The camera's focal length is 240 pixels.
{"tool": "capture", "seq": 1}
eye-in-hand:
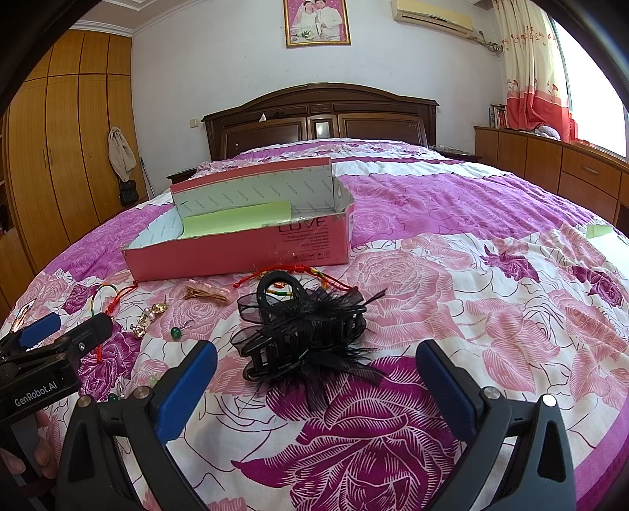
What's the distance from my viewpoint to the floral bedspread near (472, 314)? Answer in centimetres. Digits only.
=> 14.7
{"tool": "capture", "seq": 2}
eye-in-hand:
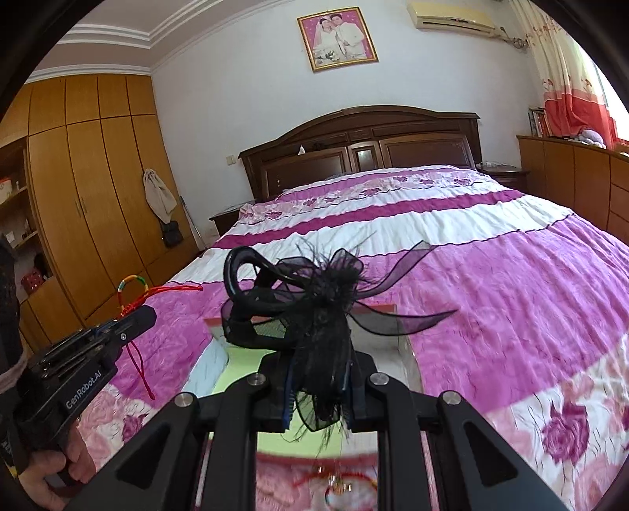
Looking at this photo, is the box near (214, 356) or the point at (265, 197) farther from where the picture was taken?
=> point at (265, 197)
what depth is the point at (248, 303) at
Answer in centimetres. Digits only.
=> 10.2
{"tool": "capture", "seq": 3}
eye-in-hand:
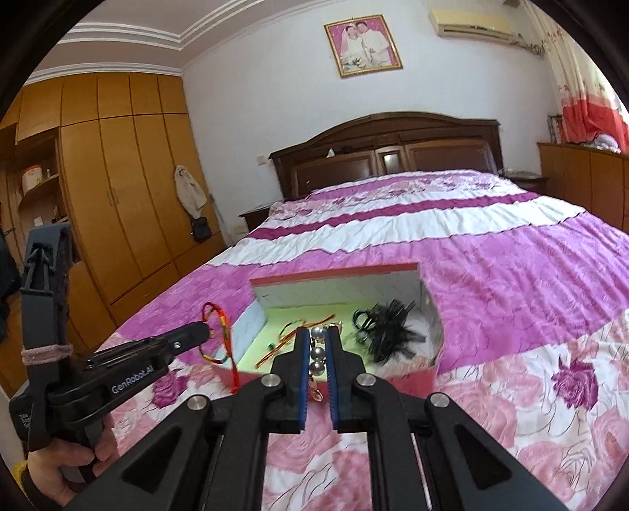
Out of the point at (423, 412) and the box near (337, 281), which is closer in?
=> point at (423, 412)
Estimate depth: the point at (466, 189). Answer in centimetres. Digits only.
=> 101.2
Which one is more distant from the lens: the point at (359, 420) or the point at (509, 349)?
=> point at (509, 349)
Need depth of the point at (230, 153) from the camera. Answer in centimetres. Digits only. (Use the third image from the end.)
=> 177.0
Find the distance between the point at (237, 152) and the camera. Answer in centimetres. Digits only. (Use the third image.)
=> 209.2
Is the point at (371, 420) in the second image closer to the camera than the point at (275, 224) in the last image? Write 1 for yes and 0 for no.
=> 1
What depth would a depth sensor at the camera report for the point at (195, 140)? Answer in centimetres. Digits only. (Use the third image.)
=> 212.0
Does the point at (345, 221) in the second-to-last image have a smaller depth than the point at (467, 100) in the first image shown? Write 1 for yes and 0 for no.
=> 1
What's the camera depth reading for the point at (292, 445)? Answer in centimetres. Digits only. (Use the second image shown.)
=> 21.3
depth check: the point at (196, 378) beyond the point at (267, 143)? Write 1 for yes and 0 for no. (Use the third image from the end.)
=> 0
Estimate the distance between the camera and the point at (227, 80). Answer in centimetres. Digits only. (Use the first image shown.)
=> 150.6
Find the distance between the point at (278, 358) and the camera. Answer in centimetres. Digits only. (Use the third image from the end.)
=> 12.5
